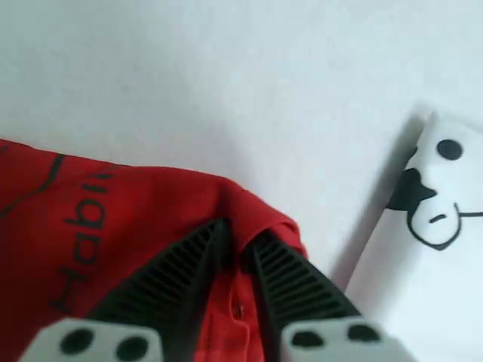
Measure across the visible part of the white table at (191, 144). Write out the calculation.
True size ≈ 19.1 cm
Endpoints: (26, 144), (413, 144)
Size in the image = 413 - 26 = 387 px
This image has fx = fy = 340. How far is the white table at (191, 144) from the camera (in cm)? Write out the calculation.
Distance from the camera = focal length * true size / size in the image = 340 * 19.1 / 387 = 16.8 cm
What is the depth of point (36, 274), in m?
0.14
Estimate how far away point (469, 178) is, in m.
0.16
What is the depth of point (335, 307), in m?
0.09
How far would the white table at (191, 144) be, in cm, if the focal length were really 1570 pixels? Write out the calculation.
Distance from the camera = focal length * true size / size in the image = 1570 * 19.1 / 387 = 77.5 cm
